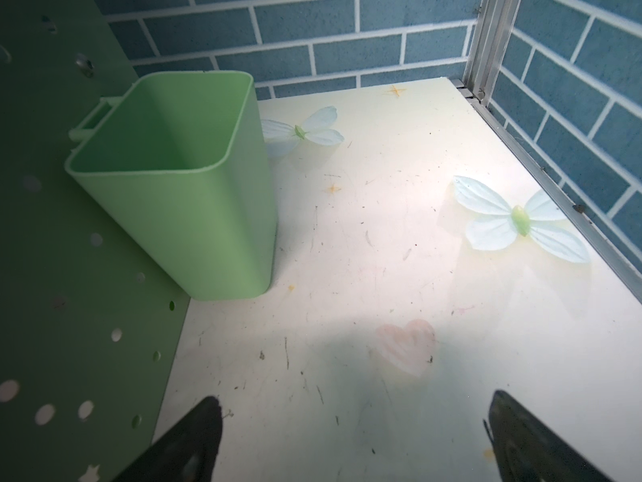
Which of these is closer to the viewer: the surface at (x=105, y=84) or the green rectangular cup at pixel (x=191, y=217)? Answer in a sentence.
Of the surface at (x=105, y=84) and the green rectangular cup at pixel (x=191, y=217), the lower depth value goes to the green rectangular cup at pixel (x=191, y=217).

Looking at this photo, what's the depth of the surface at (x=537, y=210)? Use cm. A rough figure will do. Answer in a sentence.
Judging by eye, the surface at (x=537, y=210) is 21 cm from the camera.

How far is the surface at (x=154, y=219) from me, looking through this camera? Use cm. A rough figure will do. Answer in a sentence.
Judging by eye, the surface at (x=154, y=219) is 13 cm from the camera.

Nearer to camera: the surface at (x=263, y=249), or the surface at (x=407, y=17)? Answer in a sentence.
Of the surface at (x=263, y=249) and the surface at (x=407, y=17), the shallower in depth is the surface at (x=263, y=249).

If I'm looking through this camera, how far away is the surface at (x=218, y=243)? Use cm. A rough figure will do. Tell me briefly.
The scene depth at the surface at (x=218, y=243) is 15 cm.

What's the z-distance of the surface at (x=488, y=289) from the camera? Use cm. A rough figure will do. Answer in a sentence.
From where the picture was taken, the surface at (x=488, y=289) is about 18 cm away.

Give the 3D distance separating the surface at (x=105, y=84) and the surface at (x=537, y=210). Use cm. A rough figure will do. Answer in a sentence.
A string stretched from the surface at (x=105, y=84) to the surface at (x=537, y=210) would measure 30 cm.

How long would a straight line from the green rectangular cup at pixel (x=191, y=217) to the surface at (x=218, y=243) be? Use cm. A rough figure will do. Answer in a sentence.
distance from the green rectangular cup at pixel (x=191, y=217) to the surface at (x=218, y=243) is roughly 2 cm

